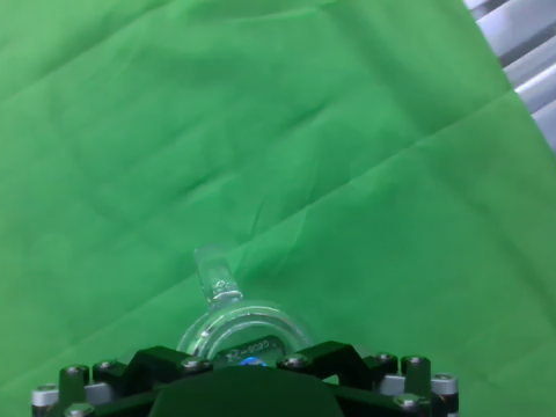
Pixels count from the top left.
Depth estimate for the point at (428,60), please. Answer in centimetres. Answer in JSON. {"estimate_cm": 38}
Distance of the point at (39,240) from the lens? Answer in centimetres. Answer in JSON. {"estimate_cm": 38}
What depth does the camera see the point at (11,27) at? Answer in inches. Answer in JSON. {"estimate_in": 14}
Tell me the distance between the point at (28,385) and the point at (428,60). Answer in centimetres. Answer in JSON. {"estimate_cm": 38}
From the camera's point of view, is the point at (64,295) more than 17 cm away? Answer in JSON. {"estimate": true}
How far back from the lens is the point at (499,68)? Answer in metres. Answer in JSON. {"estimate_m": 0.38}
